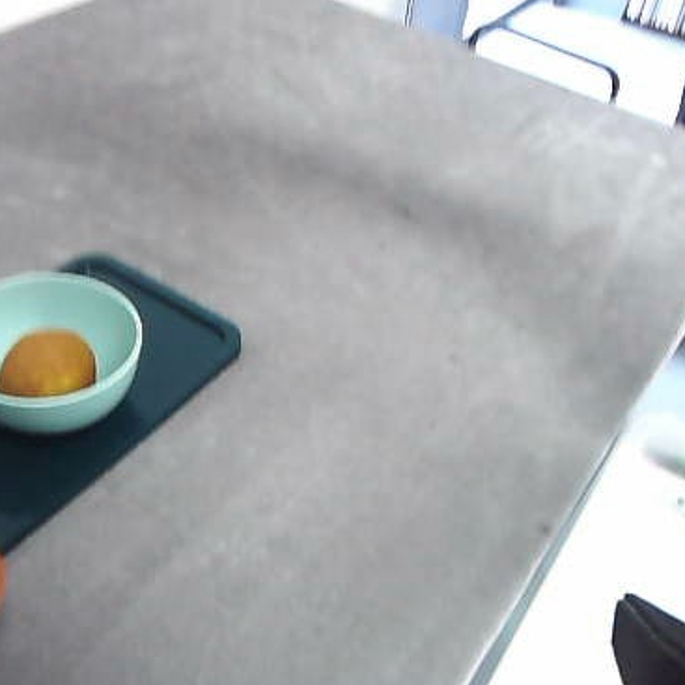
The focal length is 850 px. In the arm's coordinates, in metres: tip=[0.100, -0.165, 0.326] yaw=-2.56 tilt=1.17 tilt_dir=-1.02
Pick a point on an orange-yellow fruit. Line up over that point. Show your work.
Orange-yellow fruit: at (49, 363)
Where the gripper would land: below the picture
Offset right in the picture ≈ -0.143 m
Offset up in the picture ≈ 0.342 m
Picture right, in the arm's axes = (cos(yaw), sin(yaw)) = (cos(-2.56), sin(-2.56)) = (-0.836, -0.549)
Picture up, in the arm's axes = (-sin(yaw), cos(yaw)) = (0.549, -0.836)
Move = offset right · picture right + offset up · picture up = -0.143 · (-0.836, -0.549) + 0.342 · (0.549, -0.836) = (0.307, -0.207) m
Goal = tip + move = (0.100, -0.165) + (0.307, -0.207) = (0.407, -0.372) m
Length of the move = √(0.307² + (-0.207)²) = 0.370 m
Already lined up (within 0.02 m)? 0.370 ≥ 0.02, so no
